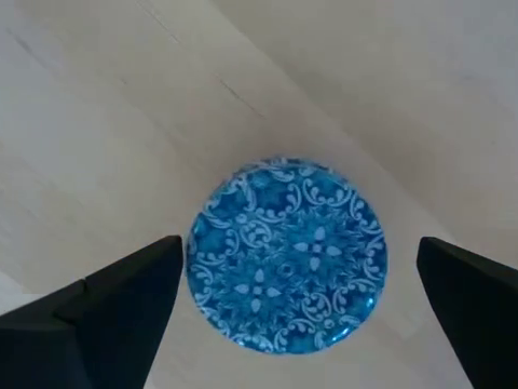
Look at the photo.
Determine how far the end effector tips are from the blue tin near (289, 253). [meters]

0.008 meters in a straight line.

